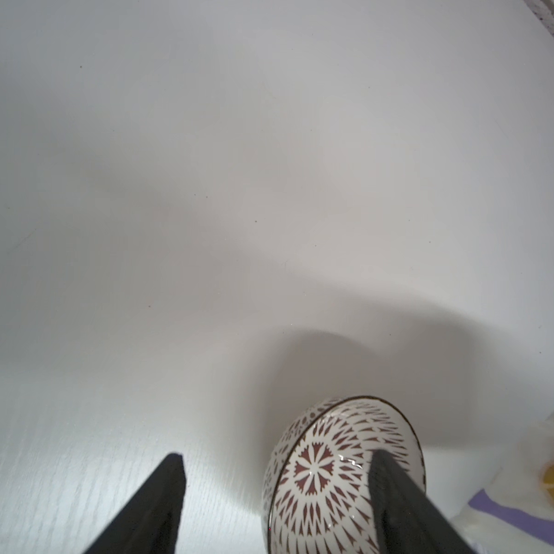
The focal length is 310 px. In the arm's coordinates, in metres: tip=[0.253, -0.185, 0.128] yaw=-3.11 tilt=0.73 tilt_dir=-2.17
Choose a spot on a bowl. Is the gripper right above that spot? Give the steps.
Bowl: pixel (316, 497)
Going straight down, the gripper lands at: (197, 385)
Offset right in the picture ~ 0.074 m
Offset up in the picture ~ -0.070 m
Picture right, in the arm's axes = (cos(yaw), sin(yaw)) = (cos(-3.11), sin(-3.11)) = (-1.000, -0.032)
Picture up, in the arm's axes = (-sin(yaw), cos(yaw)) = (0.032, -1.000)
Move = offset right * picture right + offset up * picture up = 0.074 * (-1.000, -0.032) + (-0.070) * (0.032, -1.000) = (-0.076, 0.068) m
Target = tip + move = (0.253, -0.185) + (-0.076, 0.068) = (0.177, -0.117) m
Length of the move = sqrt((-0.076)**2 + 0.068**2) = 0.102 m
Lined up (within 0.02 m)? 0.102 >= 0.02, so no
